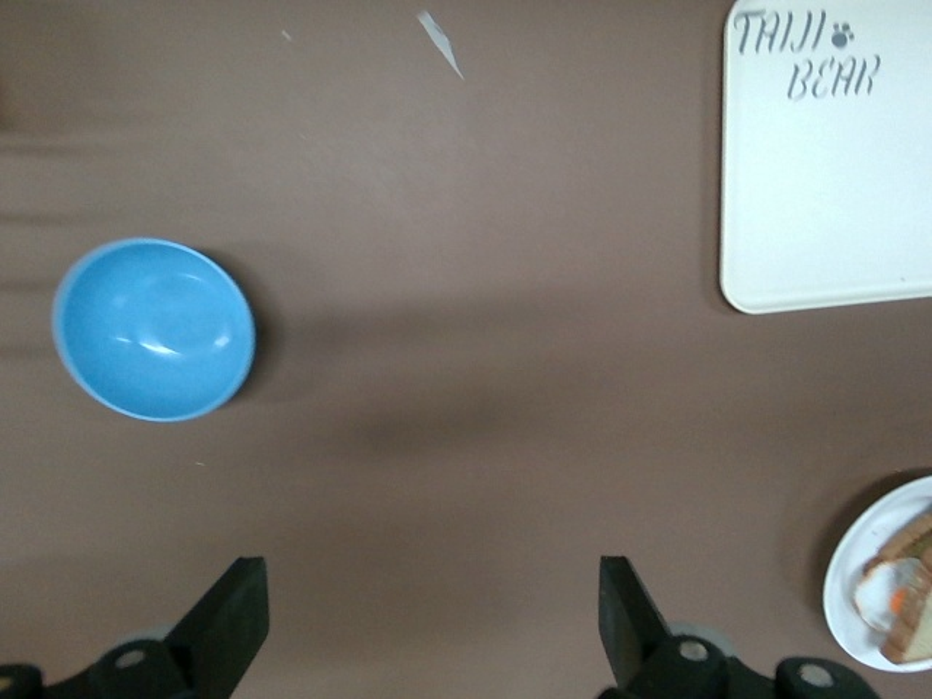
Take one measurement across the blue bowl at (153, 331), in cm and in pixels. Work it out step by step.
Physical size ≈ 13.4 cm
Edges: (153, 239), (153, 420)
Apparent size = 420 - 239 = 181 px
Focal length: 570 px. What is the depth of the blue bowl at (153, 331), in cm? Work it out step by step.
Depth = focal length × physical size / apparent size = 570 × 13.4 / 181 = 42.2 cm
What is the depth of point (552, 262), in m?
0.481
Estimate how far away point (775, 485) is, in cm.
55.5
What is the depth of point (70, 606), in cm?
49.5
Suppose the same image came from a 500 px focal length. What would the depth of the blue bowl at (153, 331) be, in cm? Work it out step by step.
Depth = focal length × physical size / apparent size = 500 × 13.4 / 181 = 37.0 cm
